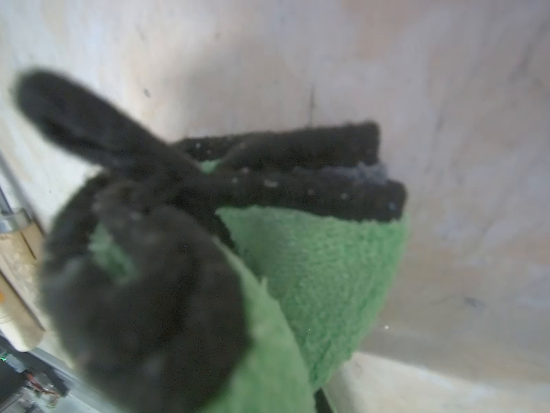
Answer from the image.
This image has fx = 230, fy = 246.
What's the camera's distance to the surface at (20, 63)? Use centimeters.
9.3 cm
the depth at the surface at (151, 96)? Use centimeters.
7.7 cm
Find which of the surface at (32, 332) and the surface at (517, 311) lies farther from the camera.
the surface at (32, 332)
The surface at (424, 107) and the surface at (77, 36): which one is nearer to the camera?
the surface at (424, 107)
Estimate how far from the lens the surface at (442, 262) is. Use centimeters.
6.3 cm
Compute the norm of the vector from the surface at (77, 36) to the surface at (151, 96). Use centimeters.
3.0 cm
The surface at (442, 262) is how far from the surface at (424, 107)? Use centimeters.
3.8 cm
